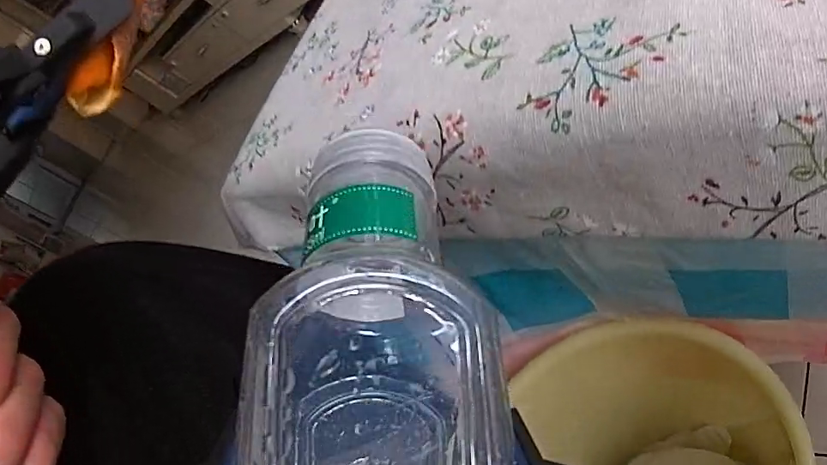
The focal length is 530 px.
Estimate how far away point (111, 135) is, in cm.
389.6
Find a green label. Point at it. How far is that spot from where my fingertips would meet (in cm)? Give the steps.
Where the fingertips would meet: at (380, 440), depth: about 12.9 cm
Green label: at (364, 208), depth: about 13.3 cm
Forward = object depth - fingertip depth = 13.3 - 12.9 = 0.4 cm
Right of the fingertips: about -0.4 cm
Down from the fingertips: about -5.8 cm
Total distance = sqrt(forward^2 + right^2 + down^2) = sqrt(0.4^2 + (-0.4)^2 + (-5.8)^2) = 5.8 cm
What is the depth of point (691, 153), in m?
0.101
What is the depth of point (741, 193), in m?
0.094
